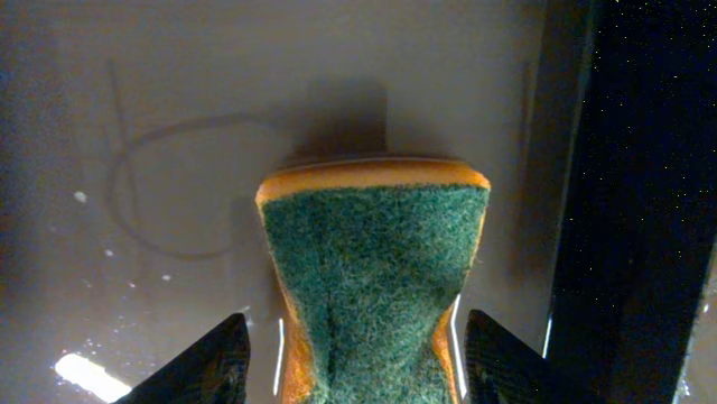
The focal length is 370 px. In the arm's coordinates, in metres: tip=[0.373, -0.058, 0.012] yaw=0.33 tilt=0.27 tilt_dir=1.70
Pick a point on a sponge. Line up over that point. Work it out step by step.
Sponge: at (375, 269)
Spot straight below the gripper: (356, 331)
Gap right in the image ≈ 0.004 m
Gap up in the image ≈ 0.019 m
Image right, in the arm's axes = (cos(yaw), sin(yaw)) = (cos(0.33), sin(0.33)) = (0.946, 0.324)
Image up, in the arm's axes = (-sin(yaw), cos(yaw)) = (-0.324, 0.946)
Move = gap right * image right + gap up * image up = 0.004 * (0.946, 0.324) + 0.019 * (-0.324, 0.946) = (-0.002, 0.019) m
Goal = tip + move = (0.373, -0.058) + (-0.002, 0.019) = (0.371, -0.039) m
Length of the move = sqrt((-0.002)^2 + 0.019^2) = 0.019 m
Lined up already (within 0.02 m)? 0.019 < 0.02, so yes
